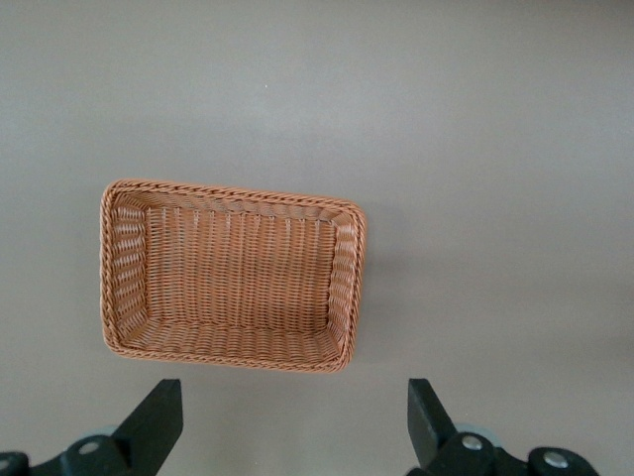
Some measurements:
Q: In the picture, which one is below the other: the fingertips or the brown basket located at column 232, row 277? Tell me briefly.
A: In the picture, the fingertips are below the brown basket located at column 232, row 277.
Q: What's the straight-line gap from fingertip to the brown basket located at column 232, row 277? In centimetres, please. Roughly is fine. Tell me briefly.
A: About 42 centimetres from the brown basket.
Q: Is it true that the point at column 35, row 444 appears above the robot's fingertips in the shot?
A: No.
